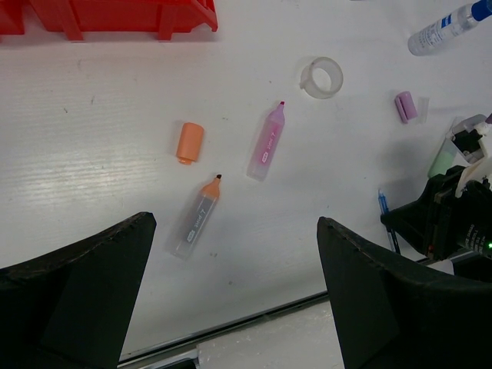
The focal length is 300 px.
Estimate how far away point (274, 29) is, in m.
0.380
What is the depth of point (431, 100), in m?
0.466
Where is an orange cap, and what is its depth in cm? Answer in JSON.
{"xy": [192, 132], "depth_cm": 32.9}
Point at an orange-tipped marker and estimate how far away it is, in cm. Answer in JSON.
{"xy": [201, 211], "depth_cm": 33.6}
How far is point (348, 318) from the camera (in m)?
0.103
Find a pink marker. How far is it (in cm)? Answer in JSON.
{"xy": [269, 138], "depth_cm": 36.4}
